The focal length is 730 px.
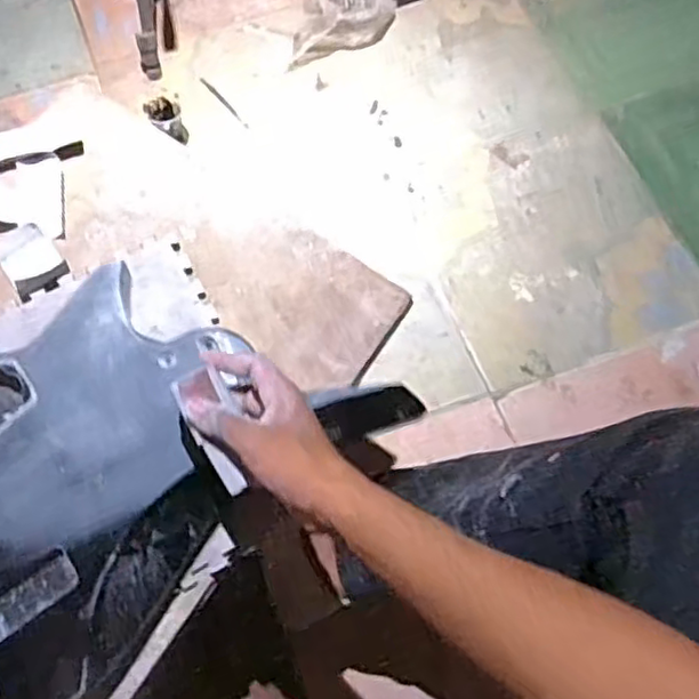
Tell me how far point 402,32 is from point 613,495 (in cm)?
100.5

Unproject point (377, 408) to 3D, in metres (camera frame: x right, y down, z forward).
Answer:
(0.034, 0.081, 1.101)

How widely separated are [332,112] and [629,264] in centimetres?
53.3

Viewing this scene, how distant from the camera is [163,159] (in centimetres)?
75.2

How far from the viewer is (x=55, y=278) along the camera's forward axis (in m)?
0.674

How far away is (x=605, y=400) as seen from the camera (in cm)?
114.0

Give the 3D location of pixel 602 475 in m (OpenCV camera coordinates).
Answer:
(0.172, 0.085, 0.566)

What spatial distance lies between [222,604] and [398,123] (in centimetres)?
81.3

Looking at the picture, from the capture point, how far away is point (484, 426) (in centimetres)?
111.5

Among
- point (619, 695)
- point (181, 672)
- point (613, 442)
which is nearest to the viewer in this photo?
point (619, 695)

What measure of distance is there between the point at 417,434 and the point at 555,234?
40.0cm

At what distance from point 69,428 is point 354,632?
0.575 meters

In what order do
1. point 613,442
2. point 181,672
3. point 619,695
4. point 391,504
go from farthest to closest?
point 181,672
point 613,442
point 391,504
point 619,695

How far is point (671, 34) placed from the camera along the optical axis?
4.403ft

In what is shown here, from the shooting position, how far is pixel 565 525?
0.583 metres

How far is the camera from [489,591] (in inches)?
17.43

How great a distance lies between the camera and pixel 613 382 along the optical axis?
1.148 meters

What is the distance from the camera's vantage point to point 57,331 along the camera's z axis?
0.613m

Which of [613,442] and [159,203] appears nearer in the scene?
[613,442]

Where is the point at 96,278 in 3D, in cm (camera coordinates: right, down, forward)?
(-22.9, -6.4, 62.8)

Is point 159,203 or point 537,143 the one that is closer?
point 159,203

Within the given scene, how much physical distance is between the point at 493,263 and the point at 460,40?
17.32 inches

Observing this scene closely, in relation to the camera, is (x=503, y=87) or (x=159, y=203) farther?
(x=503, y=87)
